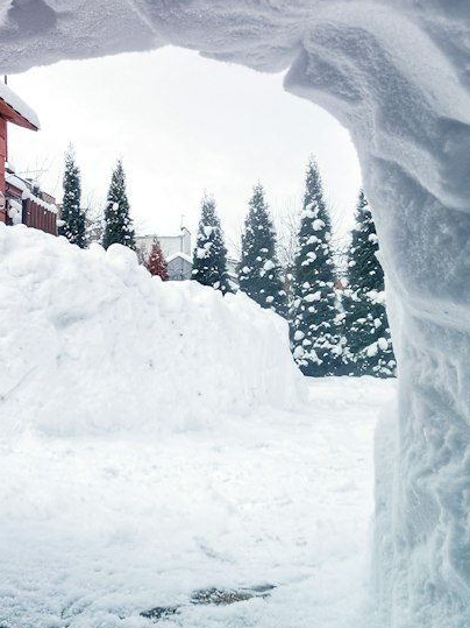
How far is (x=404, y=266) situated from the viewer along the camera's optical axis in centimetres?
229

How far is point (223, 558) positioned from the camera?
3436 millimetres

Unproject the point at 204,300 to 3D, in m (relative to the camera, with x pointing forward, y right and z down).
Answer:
(9.97, -0.53, -0.18)

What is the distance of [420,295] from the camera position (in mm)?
2236

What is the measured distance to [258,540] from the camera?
3.83 metres

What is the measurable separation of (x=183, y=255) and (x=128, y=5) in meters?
35.6

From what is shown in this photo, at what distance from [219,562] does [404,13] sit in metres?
2.64

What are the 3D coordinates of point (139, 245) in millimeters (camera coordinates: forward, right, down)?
(31716, -4739, -3163)

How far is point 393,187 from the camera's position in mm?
2279

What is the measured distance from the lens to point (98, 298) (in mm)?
8142

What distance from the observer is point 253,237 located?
25.8 meters

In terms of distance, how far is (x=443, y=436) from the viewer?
2343 millimetres

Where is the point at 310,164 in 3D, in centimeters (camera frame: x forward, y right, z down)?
(2710, 258, -559)

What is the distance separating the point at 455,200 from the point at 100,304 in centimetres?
653

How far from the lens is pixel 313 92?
2170 mm
